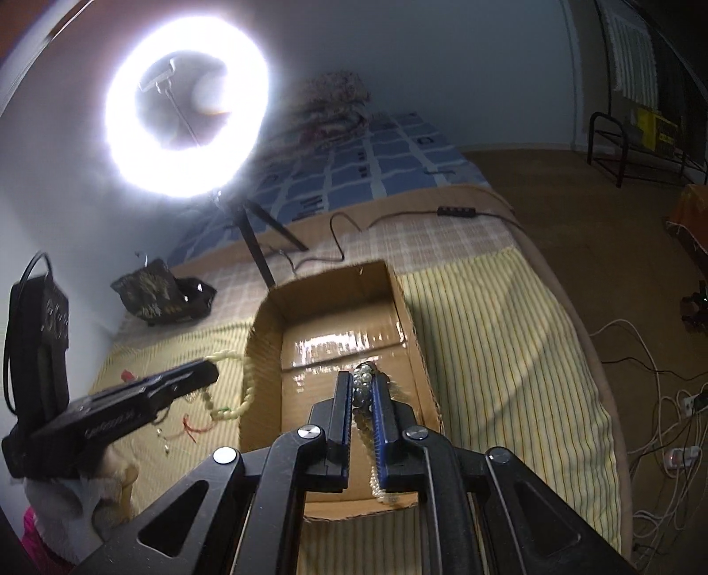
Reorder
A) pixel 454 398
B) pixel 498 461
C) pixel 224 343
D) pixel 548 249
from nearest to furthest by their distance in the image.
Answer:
pixel 498 461 < pixel 454 398 < pixel 224 343 < pixel 548 249

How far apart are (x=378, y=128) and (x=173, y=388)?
1262 millimetres

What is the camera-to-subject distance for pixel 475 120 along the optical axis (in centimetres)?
124.1

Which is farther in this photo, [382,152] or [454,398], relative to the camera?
[382,152]

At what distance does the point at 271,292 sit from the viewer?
1.106 ft

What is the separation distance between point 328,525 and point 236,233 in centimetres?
69.5

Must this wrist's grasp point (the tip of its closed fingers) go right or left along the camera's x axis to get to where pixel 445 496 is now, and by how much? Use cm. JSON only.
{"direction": "right", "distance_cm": 2.0}

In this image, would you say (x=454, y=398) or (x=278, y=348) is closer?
(x=454, y=398)

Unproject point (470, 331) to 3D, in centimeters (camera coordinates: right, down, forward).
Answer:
(13.0, 2.7, 29.2)

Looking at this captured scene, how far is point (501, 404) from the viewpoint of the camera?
23.1cm

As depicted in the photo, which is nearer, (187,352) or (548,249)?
(187,352)

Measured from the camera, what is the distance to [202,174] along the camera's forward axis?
1.053 feet

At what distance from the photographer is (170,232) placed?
807 mm

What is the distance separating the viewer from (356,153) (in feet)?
2.80

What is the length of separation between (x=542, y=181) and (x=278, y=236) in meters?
1.34

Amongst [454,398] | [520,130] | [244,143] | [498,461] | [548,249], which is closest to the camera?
[498,461]

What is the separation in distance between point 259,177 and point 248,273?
706 millimetres

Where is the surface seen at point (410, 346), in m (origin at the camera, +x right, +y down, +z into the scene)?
(0.055, 0.040, 0.273)

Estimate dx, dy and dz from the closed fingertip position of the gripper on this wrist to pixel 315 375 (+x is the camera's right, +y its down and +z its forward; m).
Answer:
(-0.049, 0.044, 0.182)

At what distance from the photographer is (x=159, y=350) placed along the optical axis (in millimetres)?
434

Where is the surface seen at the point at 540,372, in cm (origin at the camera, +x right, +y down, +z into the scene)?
(19.3, 6.9, 23.3)

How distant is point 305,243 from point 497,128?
62.11 inches

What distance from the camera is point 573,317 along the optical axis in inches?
10.30

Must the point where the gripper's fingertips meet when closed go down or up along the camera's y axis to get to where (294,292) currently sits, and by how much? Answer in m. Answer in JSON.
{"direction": "up", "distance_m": 0.055}

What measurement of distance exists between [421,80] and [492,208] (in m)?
1.27

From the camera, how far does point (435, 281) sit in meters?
0.35

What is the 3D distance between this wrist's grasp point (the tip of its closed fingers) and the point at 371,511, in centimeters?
11.5
